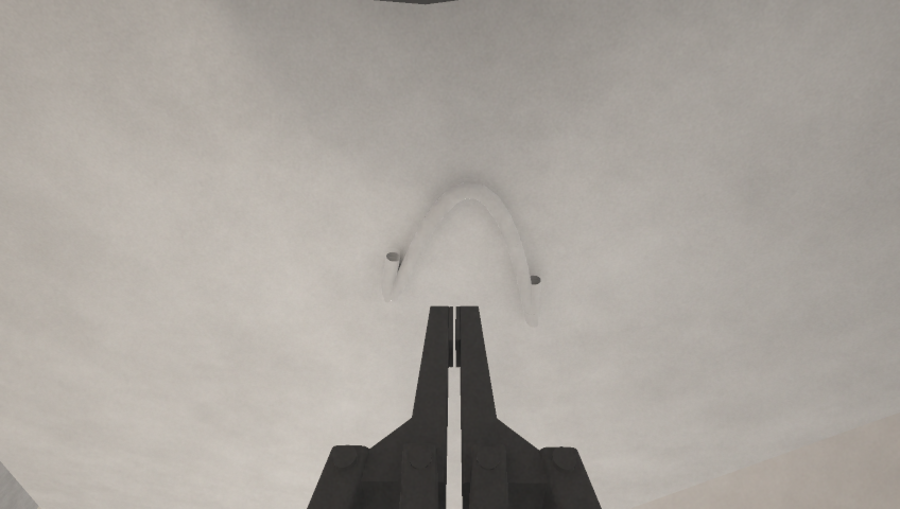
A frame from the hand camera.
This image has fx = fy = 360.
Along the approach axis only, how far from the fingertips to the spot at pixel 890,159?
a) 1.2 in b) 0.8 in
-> b
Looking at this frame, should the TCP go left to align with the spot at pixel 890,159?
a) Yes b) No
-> b
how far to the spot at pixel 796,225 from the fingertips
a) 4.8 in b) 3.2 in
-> a
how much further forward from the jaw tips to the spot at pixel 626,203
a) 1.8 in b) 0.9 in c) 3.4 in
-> b
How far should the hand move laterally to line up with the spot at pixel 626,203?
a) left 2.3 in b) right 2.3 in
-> b
